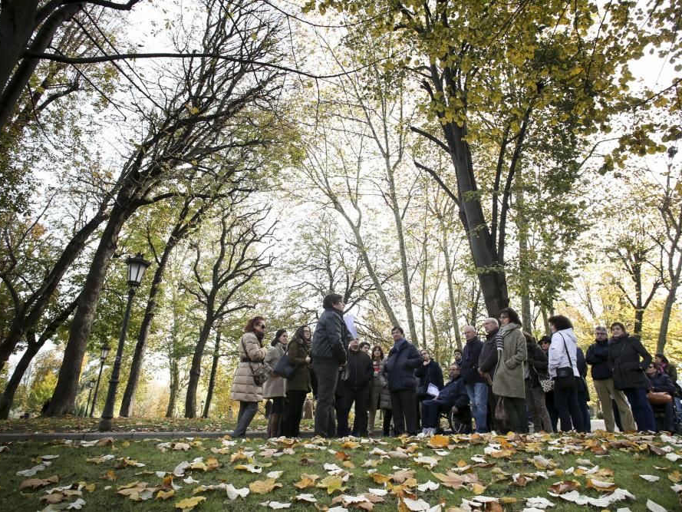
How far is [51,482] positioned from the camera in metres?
3.57

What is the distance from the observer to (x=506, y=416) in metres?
6.74

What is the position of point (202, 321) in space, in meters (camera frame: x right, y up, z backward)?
(-8.53, -4.00, -26.14)

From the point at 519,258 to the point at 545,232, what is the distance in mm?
969

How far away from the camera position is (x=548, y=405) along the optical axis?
8.76 m

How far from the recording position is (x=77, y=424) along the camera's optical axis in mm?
9042

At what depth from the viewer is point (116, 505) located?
10.4ft

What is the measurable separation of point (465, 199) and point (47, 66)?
12783 mm

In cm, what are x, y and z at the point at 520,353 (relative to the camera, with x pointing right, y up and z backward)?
(271, -147, -650)

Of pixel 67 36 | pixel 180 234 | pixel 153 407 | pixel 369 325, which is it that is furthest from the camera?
pixel 153 407

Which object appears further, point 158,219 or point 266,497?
point 158,219

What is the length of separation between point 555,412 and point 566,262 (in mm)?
3339

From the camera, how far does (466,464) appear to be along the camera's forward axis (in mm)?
3985

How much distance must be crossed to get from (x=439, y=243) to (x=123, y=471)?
65.7 feet

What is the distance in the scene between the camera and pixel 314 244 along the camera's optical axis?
2506 cm

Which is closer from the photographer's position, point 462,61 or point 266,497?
point 266,497

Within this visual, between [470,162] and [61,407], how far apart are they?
12.5 m

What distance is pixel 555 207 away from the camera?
32.8ft

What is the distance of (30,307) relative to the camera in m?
19.0

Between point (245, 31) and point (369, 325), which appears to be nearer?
point (245, 31)

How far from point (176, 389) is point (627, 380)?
3083 centimetres

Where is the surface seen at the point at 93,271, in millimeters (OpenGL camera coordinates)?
(-7252, -449, -12450)

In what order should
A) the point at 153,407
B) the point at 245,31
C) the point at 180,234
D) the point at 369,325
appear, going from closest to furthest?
the point at 245,31 < the point at 180,234 < the point at 369,325 < the point at 153,407
